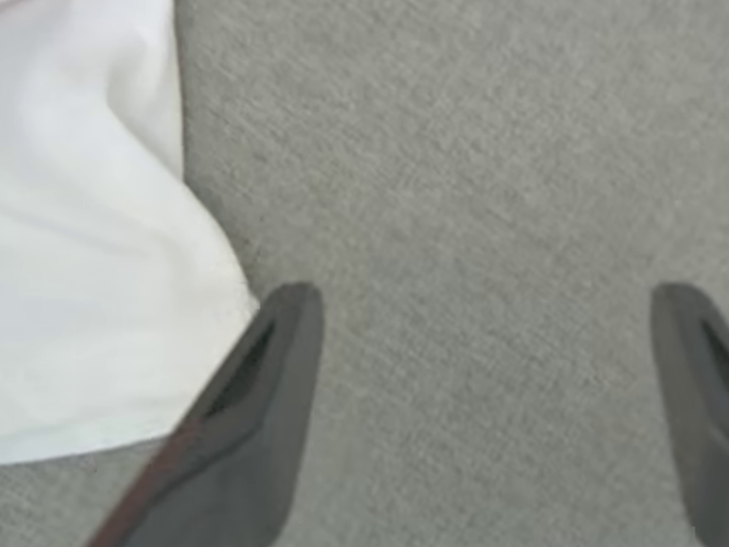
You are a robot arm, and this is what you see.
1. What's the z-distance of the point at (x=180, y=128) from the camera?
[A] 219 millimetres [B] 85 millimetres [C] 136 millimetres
[A]
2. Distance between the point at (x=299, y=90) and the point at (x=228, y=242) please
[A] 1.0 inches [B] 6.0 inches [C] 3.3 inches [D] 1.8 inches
[D]
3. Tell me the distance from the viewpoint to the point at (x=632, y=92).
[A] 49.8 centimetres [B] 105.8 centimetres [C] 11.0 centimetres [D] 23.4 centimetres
[D]
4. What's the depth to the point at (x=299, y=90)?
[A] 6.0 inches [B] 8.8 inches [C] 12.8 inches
[B]
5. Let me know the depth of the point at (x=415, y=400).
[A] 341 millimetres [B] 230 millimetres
[B]
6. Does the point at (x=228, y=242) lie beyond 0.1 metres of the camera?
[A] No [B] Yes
[B]
